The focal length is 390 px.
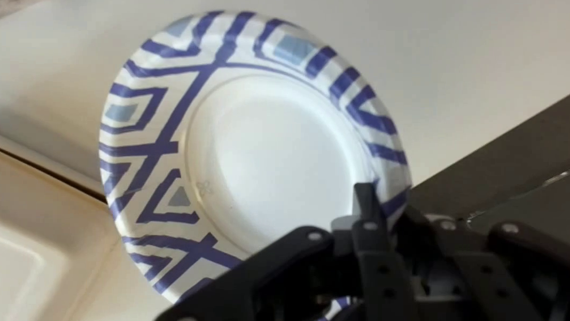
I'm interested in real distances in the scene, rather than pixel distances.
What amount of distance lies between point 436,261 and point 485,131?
0.881ft

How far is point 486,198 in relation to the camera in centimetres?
129.3

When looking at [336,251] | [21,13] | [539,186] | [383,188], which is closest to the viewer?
[336,251]

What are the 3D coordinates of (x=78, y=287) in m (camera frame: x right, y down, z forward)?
(-0.139, 0.085, 0.269)

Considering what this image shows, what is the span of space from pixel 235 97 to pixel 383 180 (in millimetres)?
96

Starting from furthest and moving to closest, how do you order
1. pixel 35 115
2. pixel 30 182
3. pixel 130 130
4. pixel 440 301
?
pixel 35 115 > pixel 30 182 > pixel 130 130 > pixel 440 301

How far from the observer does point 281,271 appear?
4.07 inches

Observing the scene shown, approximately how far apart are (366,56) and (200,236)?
17.9 centimetres

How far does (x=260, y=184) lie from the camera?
22.8cm

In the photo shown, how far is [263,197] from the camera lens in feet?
0.756

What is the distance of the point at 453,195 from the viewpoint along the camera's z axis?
128.5 centimetres

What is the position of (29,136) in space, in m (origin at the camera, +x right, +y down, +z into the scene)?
(-0.194, -0.018, 0.309)

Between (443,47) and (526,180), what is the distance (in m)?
1.195

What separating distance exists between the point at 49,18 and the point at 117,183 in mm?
143

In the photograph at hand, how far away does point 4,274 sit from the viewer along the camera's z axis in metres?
0.241

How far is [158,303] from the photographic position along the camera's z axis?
373 mm

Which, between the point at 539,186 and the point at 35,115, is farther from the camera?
the point at 539,186

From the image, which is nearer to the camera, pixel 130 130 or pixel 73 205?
pixel 130 130

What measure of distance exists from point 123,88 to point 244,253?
0.371ft

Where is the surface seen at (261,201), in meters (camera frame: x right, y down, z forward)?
(-0.014, 0.024, 0.231)

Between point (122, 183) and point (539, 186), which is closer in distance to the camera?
point (122, 183)

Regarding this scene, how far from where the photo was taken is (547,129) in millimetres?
1190

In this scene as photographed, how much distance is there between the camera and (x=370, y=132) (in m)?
0.145
